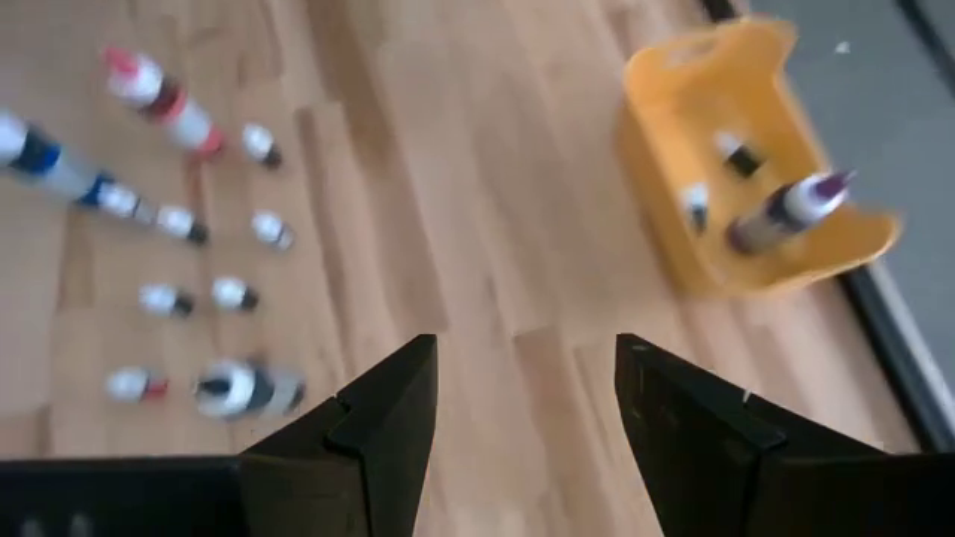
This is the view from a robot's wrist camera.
Question: Give the horizontal offset in the image from the fingertips to the white cap at [15, 129].
Answer: It comes to 33.2 centimeters to the left.

Question: How much reach is still needed along the approach axis to get level with the yellow bin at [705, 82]?
Answer: Looks like 35.8 centimeters.

Question: Is the bottle at [803, 202] positioned less than 60 centimeters from the arm's fingertips?
Answer: yes

